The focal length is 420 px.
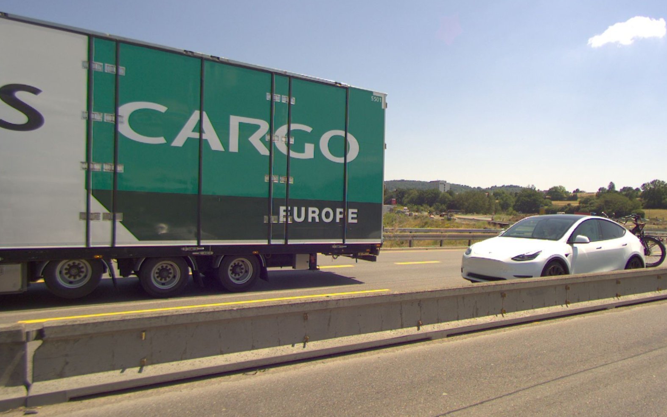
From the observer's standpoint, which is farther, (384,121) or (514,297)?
(384,121)

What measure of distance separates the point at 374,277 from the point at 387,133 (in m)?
3.11

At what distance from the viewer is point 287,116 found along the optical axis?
26.9 feet

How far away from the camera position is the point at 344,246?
29.4 feet

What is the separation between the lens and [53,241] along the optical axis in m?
6.42

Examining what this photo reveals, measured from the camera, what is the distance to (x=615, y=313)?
6.32 metres

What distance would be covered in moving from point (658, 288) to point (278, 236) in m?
7.48

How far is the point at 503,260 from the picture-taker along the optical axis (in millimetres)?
7951

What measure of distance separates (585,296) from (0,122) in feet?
30.3

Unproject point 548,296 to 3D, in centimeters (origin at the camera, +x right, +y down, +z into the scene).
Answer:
(329, 128, 624)

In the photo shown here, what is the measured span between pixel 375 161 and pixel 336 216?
1.52 metres

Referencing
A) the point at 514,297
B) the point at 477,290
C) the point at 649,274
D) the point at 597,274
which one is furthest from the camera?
the point at 649,274

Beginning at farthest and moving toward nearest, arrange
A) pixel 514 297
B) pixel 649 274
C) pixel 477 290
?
pixel 649 274 > pixel 514 297 > pixel 477 290

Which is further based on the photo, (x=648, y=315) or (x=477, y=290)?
(x=648, y=315)

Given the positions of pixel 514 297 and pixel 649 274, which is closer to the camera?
pixel 514 297

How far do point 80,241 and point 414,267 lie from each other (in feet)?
25.8

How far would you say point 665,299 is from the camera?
7441 millimetres

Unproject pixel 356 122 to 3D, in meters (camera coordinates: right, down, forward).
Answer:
(0.50, -1.78, 9.00)

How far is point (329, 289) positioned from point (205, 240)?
7.92 feet

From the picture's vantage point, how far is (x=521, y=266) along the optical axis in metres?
7.70

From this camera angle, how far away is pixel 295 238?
832cm

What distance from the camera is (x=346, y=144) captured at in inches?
348

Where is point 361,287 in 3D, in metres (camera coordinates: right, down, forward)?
(0.56, 1.53, 8.43)
